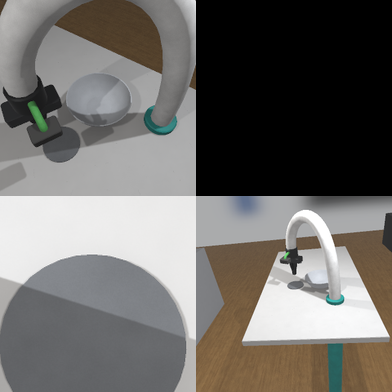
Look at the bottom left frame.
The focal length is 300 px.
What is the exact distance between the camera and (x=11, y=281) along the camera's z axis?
0.167 metres

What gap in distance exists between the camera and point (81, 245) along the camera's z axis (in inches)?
6.35

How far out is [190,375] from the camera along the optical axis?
16.0 cm

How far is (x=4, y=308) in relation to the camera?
0.551 ft

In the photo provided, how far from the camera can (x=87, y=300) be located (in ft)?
0.521

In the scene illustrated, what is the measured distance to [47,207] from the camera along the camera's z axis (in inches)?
6.37

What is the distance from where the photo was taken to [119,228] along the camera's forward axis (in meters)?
0.159
